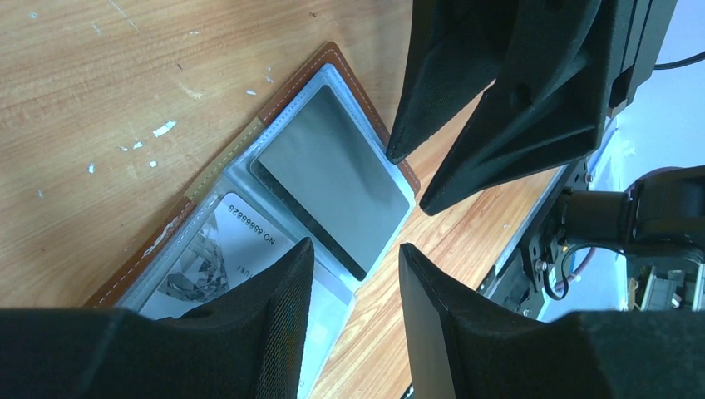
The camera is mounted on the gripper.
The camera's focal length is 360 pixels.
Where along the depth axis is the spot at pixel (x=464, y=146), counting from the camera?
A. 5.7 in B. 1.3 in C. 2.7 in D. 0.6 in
A

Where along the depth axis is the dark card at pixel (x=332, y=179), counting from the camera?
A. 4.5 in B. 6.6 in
B

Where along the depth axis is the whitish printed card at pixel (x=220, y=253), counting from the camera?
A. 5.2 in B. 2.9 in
A

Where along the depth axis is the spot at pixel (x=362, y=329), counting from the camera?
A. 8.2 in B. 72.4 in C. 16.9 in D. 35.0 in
A

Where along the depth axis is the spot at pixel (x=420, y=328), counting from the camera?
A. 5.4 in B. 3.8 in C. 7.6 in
B

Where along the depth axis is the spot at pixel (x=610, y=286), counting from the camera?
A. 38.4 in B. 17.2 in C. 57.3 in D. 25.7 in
D

